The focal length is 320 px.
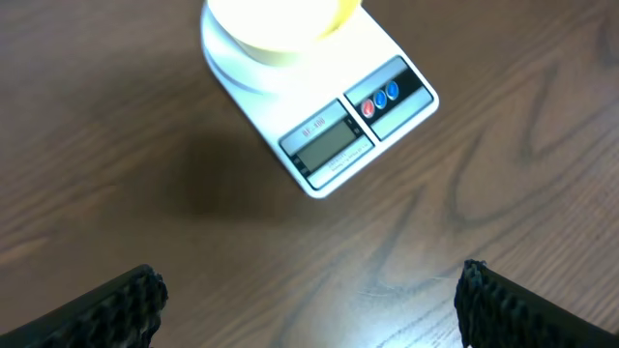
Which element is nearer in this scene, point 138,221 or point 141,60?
point 138,221

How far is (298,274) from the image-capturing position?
0.268 meters

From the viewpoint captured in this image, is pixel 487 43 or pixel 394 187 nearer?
pixel 394 187

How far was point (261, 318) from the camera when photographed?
0.260 m

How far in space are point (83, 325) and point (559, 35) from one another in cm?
43.5

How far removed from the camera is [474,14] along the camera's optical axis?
0.326 meters

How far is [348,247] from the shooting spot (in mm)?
273

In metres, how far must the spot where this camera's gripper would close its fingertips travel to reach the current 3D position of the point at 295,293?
0.183

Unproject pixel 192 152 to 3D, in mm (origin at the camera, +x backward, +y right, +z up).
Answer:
(-290, -110, 20)

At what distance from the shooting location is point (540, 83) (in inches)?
12.18

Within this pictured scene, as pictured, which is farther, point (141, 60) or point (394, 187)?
point (141, 60)

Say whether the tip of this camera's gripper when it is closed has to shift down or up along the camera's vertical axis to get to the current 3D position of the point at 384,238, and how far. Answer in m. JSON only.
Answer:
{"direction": "down", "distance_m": 0.023}

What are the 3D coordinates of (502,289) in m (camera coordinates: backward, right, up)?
(-0.080, 0.049, -0.030)

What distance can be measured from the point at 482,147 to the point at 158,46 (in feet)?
1.090

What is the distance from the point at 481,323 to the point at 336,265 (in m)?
0.189

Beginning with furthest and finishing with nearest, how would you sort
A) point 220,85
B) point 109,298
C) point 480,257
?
1. point 220,85
2. point 480,257
3. point 109,298

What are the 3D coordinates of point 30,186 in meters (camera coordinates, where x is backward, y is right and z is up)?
(-0.282, -0.256, -0.011)

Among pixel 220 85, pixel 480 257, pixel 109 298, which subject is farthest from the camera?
pixel 220 85

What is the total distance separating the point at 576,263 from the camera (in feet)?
0.893

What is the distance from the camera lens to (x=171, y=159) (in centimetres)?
28.9

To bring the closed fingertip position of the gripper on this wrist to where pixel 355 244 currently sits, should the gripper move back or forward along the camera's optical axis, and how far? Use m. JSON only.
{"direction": "forward", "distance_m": 0.179}

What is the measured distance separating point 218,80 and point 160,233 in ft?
0.501

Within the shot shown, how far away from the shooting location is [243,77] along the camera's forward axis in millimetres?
273

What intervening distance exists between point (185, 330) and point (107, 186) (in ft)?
0.477

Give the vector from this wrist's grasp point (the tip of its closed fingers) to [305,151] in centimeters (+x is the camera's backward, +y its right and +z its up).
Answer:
(-17.7, -0.5, 5.3)

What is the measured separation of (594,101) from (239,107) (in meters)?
0.347

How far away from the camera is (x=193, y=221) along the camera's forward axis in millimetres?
277
